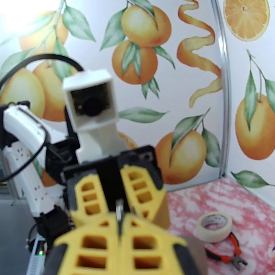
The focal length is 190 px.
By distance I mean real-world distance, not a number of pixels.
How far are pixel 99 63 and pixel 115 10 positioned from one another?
242 millimetres

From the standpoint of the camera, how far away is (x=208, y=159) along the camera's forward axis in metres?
0.884

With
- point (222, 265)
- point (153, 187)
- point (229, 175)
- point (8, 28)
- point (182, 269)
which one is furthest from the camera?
point (229, 175)

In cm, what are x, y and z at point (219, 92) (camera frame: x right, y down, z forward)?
(39.1, -20.6, 81.6)

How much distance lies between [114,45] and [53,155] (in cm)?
54.6

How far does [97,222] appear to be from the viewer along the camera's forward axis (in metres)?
0.074

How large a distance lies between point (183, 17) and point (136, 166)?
2.633 ft

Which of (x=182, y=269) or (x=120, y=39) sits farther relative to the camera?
(x=120, y=39)

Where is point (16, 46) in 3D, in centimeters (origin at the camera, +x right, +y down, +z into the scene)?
(-47.7, -36.2, 57.1)

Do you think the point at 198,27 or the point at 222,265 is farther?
the point at 198,27

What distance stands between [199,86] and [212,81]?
0.086 m

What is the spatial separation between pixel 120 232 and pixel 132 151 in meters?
0.120

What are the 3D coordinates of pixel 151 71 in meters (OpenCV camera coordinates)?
(0.058, -0.260, 0.722)

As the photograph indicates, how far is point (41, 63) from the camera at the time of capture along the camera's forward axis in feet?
2.021

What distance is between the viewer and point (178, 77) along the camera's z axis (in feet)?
2.473

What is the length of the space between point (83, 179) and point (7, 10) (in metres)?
0.849

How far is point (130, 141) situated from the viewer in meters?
0.770

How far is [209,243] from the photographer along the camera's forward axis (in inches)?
17.88

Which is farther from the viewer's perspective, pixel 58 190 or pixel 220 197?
pixel 58 190

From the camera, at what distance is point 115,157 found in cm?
16.8

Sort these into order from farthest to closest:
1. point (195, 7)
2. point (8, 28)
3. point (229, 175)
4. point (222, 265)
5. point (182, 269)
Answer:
point (229, 175), point (195, 7), point (8, 28), point (222, 265), point (182, 269)

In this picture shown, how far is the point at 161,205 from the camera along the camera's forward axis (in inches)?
4.59

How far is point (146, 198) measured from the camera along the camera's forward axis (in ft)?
0.417
